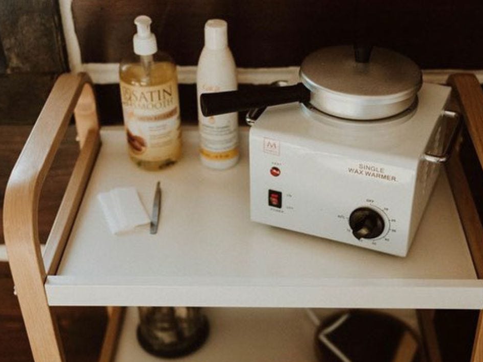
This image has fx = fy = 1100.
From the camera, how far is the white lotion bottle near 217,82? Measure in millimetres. That's 1425 millimetres.
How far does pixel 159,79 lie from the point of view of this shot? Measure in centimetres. I'd estimate 143.8 centimetres.
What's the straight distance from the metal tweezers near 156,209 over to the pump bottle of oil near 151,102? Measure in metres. approx 0.139 metres
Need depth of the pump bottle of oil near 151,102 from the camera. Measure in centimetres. It's roughly 142.8 centimetres from the lens.
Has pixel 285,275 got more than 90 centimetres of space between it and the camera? yes
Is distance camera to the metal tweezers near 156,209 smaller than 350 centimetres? yes
